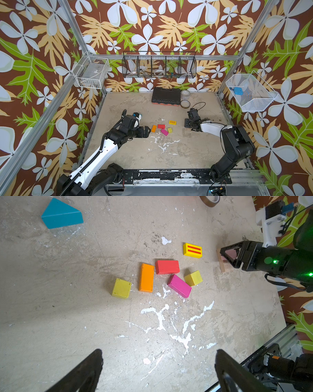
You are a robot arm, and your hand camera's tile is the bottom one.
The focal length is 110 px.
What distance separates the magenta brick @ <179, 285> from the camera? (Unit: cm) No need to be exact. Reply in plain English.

The magenta brick @ <179, 285> is at a depth of 29 centimetres.

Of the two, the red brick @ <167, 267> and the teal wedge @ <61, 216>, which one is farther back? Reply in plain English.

In terms of distance to the camera, between the red brick @ <167, 267> and the teal wedge @ <61, 216> the larger belongs to the red brick.

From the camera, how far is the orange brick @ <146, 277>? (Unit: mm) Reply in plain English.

The orange brick @ <146, 277> has a depth from the camera of 255 millimetres.

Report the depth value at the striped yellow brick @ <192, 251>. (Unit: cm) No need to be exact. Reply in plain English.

The estimated depth of the striped yellow brick @ <192, 251> from the camera is 32 centimetres.

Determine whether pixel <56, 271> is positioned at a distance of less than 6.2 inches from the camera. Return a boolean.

False

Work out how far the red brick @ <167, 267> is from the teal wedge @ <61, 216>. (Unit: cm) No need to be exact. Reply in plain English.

The distance of the red brick @ <167, 267> from the teal wedge @ <61, 216> is about 21 centimetres.

